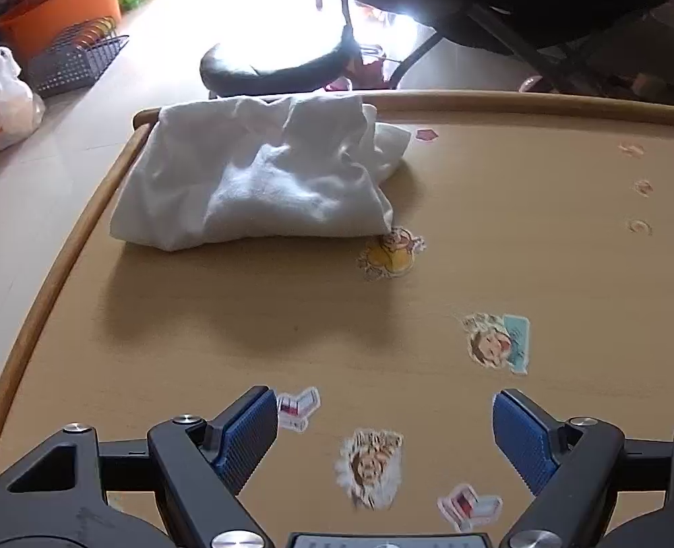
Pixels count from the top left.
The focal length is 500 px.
Give me the range from the camera to pixel column 529, row 324.
Answer:
Around 205 millimetres
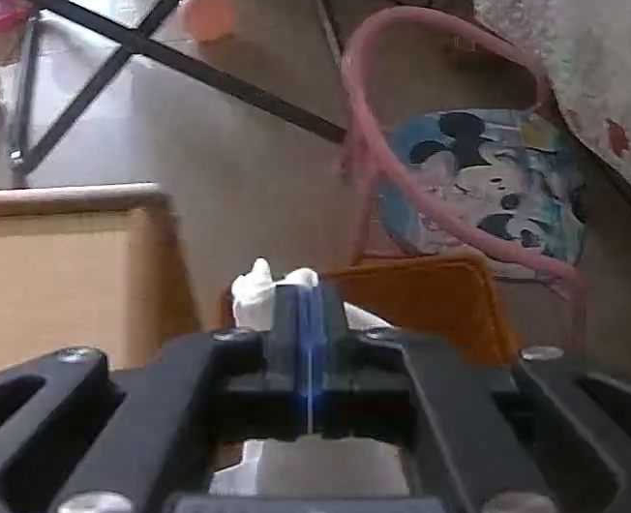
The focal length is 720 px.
Give me the range from the camera to pixel column 238, row 260.
Answer:
Around 973 millimetres
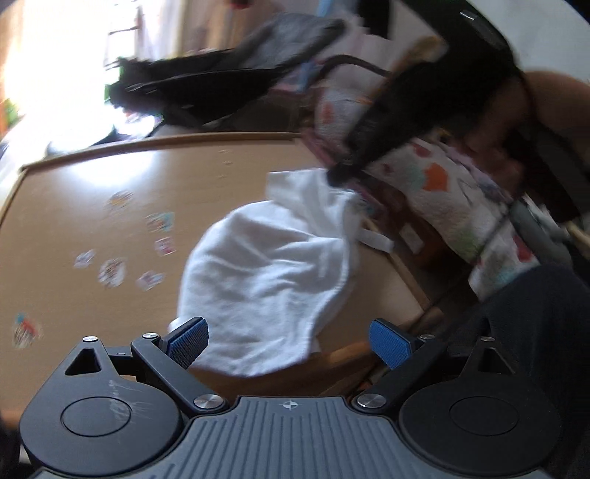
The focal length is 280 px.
Give me the range from the camera to pixel column 92, row 303.
Answer:
Around 181 millimetres
